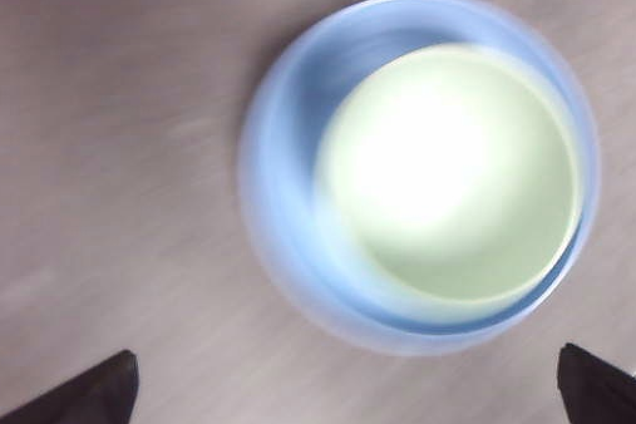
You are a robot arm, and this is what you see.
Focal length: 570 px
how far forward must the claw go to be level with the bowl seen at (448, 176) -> Around 9.2 inches.
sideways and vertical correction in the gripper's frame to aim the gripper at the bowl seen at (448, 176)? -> 2.3 inches right; 0.9 inches down.
